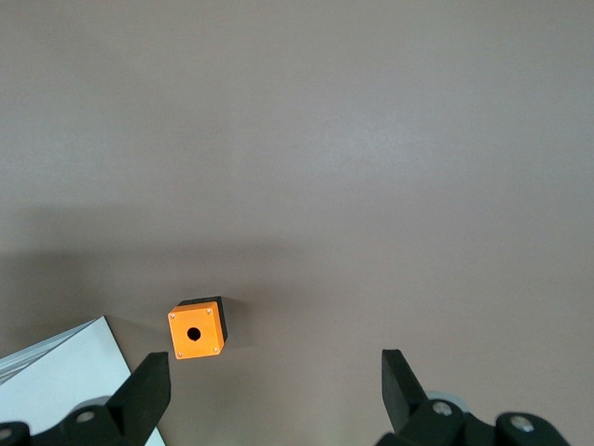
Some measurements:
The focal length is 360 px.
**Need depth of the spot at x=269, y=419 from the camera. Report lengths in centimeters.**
66.0 cm

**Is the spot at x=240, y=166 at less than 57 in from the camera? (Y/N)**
Y

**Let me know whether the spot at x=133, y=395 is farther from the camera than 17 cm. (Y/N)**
N

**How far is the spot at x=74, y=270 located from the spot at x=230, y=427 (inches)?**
15.9 in

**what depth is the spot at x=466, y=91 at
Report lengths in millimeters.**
578 mm

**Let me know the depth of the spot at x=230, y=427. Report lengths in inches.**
26.2 in

